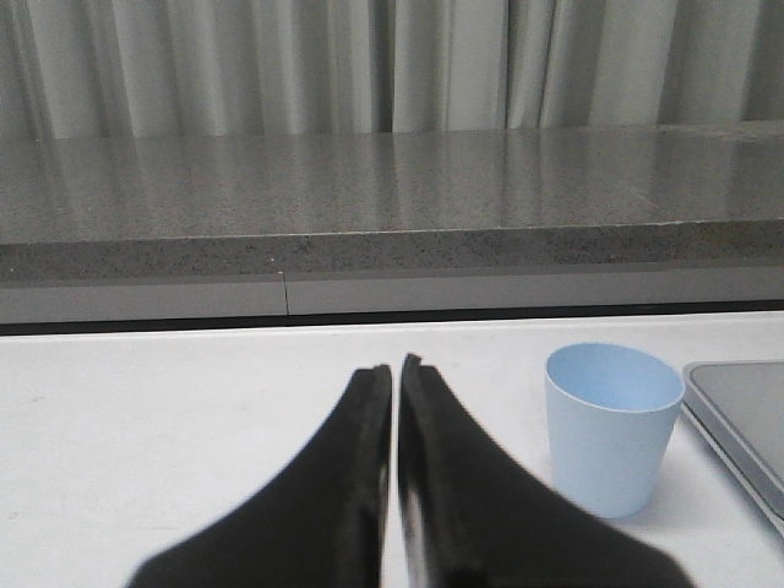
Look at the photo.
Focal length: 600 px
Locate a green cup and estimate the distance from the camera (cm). I can't spot any green cup.
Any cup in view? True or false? true
